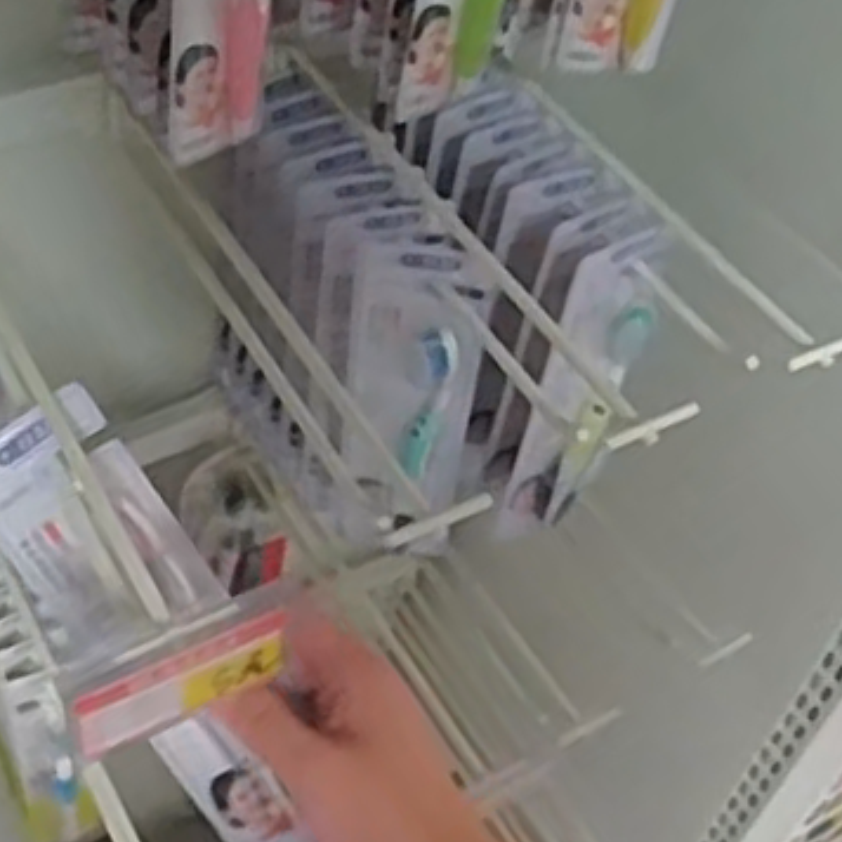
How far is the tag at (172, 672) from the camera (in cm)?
42.3
